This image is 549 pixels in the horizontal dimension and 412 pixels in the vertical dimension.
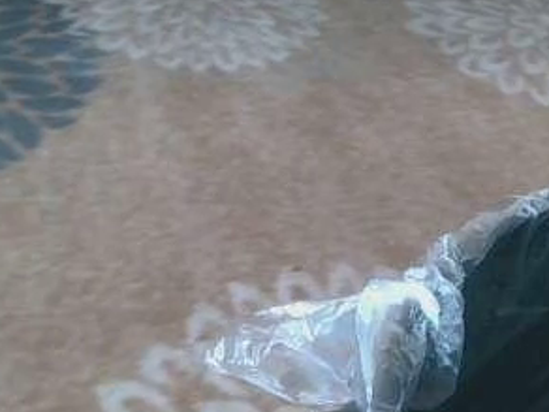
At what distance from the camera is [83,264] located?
0.618 metres

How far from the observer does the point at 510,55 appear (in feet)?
3.162

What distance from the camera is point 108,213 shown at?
662 millimetres

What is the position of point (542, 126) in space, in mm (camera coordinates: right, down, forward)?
(317, -93, 860)

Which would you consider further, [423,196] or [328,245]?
[423,196]

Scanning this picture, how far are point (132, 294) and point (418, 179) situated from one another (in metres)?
0.319

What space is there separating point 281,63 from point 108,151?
24.9cm

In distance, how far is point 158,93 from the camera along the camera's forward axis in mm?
792

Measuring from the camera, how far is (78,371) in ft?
1.789

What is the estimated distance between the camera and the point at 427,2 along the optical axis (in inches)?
40.39

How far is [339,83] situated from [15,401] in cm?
50.1

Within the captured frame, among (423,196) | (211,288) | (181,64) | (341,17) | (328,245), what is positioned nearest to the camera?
(211,288)

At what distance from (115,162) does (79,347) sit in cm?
20.7

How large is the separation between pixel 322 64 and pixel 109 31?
242mm

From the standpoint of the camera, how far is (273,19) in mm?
930

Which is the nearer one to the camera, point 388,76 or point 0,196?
point 0,196

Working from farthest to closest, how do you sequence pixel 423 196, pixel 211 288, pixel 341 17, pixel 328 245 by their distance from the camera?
pixel 341 17
pixel 423 196
pixel 328 245
pixel 211 288

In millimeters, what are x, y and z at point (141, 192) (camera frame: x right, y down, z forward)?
(-119, -11, 685)

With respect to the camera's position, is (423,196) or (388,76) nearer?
(423,196)

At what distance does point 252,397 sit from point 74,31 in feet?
1.614

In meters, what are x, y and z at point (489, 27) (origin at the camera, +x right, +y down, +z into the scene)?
(0.294, -0.243, 1.007)

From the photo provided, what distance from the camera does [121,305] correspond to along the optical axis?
594 millimetres

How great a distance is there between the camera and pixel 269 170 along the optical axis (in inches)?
28.93
